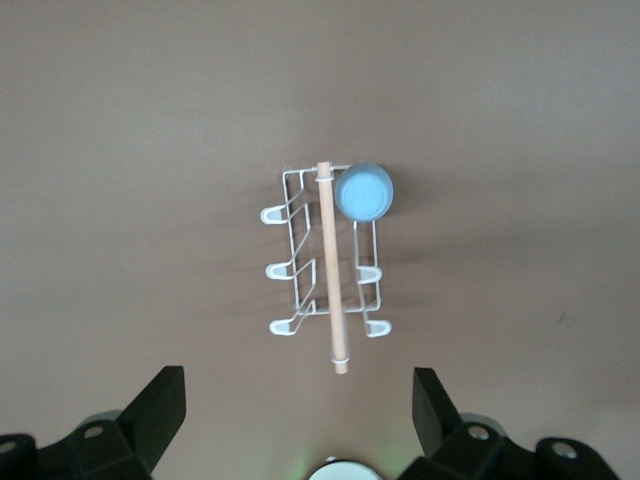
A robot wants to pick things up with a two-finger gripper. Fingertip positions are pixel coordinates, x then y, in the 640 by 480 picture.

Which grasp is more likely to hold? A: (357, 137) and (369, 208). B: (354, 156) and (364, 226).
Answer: B

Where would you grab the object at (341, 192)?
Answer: [[363, 225], [365, 156]]

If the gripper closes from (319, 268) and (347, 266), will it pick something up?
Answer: Yes

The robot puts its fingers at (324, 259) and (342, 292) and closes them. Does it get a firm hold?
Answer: No

